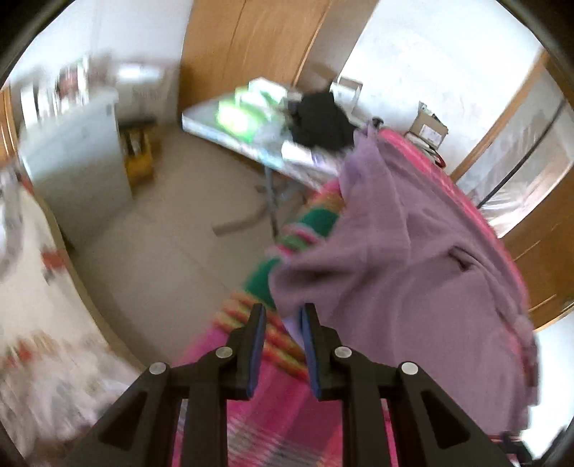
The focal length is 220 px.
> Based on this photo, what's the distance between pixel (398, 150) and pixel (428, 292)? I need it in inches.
10.0 inches
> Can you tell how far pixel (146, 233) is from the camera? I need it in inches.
33.2 inches
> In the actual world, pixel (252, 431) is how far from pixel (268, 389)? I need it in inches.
1.2 inches
